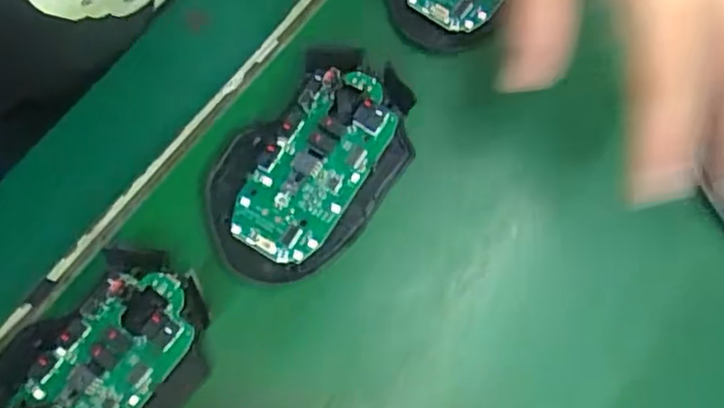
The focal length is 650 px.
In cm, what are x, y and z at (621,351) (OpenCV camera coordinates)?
(11.7, 6.7, 29.2)

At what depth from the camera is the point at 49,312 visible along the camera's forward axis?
0.963 ft

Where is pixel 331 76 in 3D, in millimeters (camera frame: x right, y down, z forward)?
(-14, -60, 304)

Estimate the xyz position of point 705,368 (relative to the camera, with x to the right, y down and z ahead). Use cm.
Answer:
(15.4, 7.4, 29.1)

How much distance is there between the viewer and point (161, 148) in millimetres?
321

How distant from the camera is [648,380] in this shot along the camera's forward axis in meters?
0.29

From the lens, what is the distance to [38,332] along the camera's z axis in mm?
288

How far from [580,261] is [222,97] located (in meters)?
0.19

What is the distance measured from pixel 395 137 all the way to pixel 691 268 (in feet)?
0.49

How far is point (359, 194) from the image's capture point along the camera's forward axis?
305mm

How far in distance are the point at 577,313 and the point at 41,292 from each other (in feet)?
0.81

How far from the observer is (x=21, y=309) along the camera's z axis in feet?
0.96

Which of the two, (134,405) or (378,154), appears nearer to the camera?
(134,405)

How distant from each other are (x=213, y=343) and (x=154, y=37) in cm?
15.8

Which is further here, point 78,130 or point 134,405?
point 78,130

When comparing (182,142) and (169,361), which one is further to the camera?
(182,142)

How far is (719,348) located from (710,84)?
0.420 feet

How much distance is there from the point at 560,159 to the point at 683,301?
0.282ft

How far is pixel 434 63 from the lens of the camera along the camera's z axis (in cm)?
33.1

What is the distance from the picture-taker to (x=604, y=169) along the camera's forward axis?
31.1 centimetres

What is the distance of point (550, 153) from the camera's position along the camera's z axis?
1.047 ft
